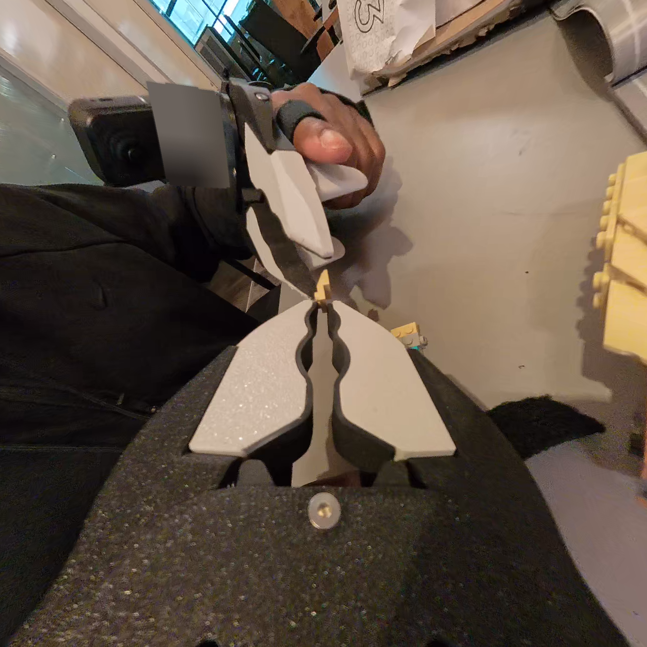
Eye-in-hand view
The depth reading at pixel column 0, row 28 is 168.0 cm.
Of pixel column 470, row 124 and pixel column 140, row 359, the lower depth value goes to pixel column 470, row 124.
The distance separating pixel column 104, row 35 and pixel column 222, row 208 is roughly 323.3 cm.
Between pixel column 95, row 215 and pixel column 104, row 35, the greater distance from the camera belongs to pixel column 104, row 35.
